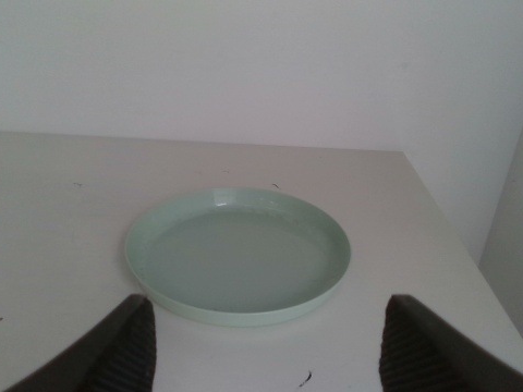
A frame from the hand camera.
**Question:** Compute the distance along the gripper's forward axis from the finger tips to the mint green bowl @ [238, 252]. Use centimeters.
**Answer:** Roughly 28.4 cm ahead of the tips.

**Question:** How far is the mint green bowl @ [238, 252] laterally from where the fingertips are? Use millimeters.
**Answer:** Close to 15 mm to the left.

